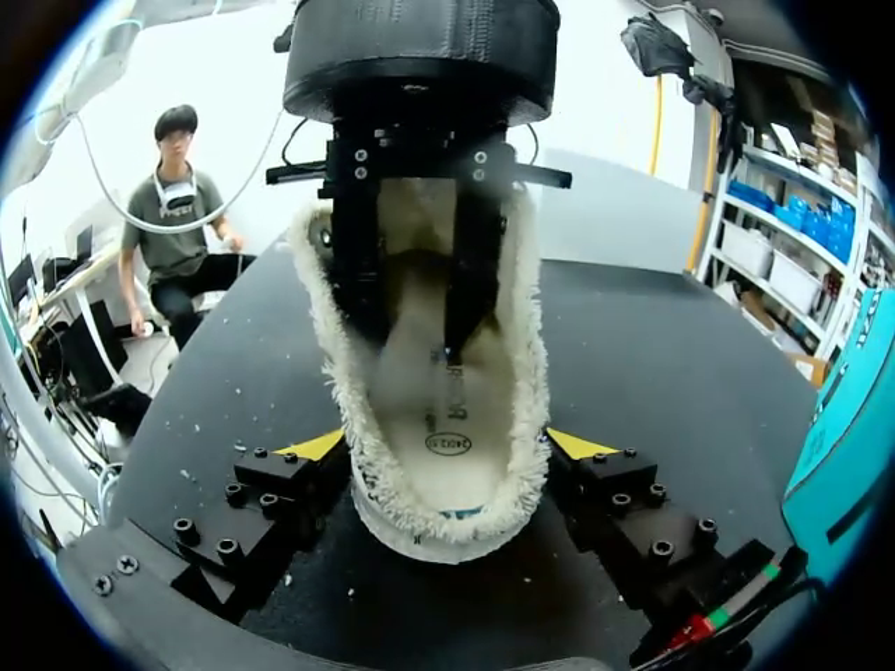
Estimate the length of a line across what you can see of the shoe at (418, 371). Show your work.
Physical size: about 7.6 cm
Endpoints: (333, 393), (542, 341)
Size in pixels = sqrt((542 - 333)^2 + (393 - 341)^2) = 215 px
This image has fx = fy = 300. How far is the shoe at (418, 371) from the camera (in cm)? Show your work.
Depth = focal length * physical size / size in pixels = 300 * 7.6 / 215 = 10.6 cm
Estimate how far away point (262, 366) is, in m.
0.167
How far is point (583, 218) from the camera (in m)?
0.322
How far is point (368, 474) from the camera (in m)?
0.080
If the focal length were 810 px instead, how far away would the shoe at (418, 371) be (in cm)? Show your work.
Depth = focal length * physical size / size in pixels = 810 * 7.6 / 215 = 28.6 cm
